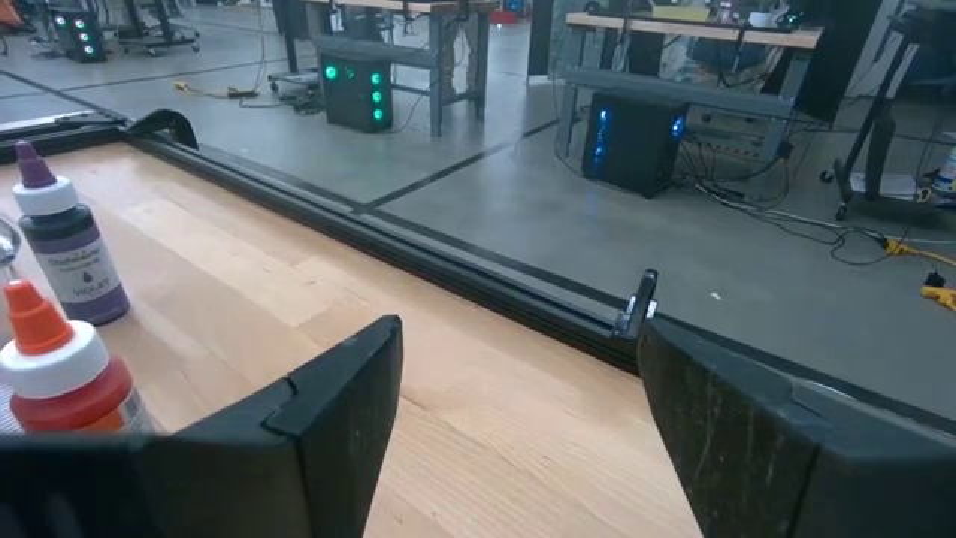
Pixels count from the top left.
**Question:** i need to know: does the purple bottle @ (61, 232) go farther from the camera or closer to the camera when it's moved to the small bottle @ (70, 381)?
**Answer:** Closer

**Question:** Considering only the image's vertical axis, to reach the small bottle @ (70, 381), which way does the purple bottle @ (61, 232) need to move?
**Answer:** Down

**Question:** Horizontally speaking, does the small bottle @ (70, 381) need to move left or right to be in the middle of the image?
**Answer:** Right

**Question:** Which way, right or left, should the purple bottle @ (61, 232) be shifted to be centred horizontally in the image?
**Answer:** Right

